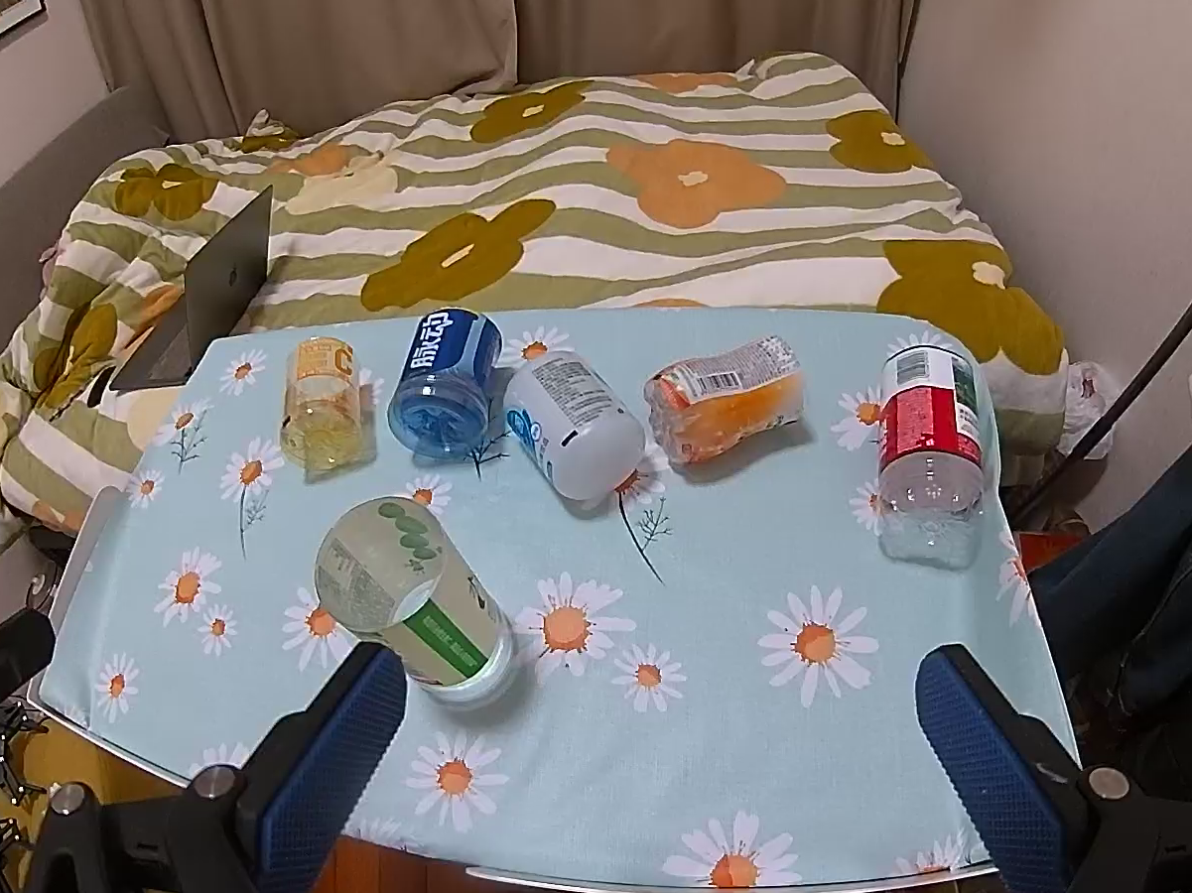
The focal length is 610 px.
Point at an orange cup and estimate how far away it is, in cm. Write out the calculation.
Pixel: (724, 396)
Opposite edges: (652, 427), (800, 368)
Apparent span = sqrt((800 - 652)**2 + (427 - 368)**2) = 159 px
Actual span ~ 9.5 cm
Distance from the camera = focal length * actual span / apparent span = 610 * 9.5 / 159 = 36.4 cm
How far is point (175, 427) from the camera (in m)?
0.426
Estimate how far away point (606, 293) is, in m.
0.732
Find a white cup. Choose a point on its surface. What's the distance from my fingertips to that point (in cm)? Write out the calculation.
Where the fingertips would meet: at (660, 645), depth ~ 12.9 cm
White cup: at (571, 421), depth ~ 32.9 cm
Forward = object depth - fingertip depth = 32.9 - 12.9 = 20.0 cm
Right of the fingertips ~ -4.7 cm
Down from the fingertips ~ -6.7 cm
Distance = sqrt(forward**2 + right**2 + down**2) = sqrt(20.0**2 + (-4.7)**2 + (-6.7)**2) = 21.6 cm
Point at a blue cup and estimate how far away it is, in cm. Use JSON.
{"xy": [447, 388], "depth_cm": 35.0}
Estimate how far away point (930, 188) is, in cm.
86.0
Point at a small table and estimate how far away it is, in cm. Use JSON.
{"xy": [753, 877], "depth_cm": 24.0}
